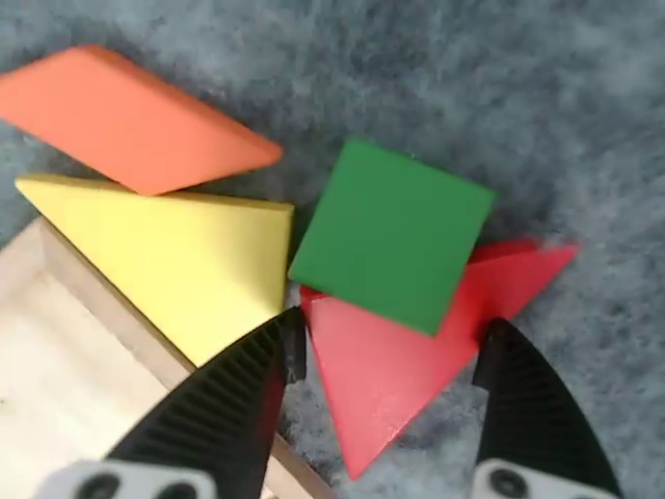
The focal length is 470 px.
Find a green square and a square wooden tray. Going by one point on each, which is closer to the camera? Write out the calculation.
Green square: pixel (387, 246), depth ≈ 11.2 cm
Square wooden tray: pixel (86, 364), depth ≈ 14.1 cm
Depths: 11.2 < 14.1
Closer to the camera: green square
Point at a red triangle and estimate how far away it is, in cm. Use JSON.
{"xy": [384, 369], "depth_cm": 13.3}
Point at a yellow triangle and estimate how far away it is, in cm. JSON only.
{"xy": [197, 260], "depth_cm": 12.9}
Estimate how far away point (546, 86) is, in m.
0.10
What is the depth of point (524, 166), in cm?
10.9
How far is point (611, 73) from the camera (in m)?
0.10
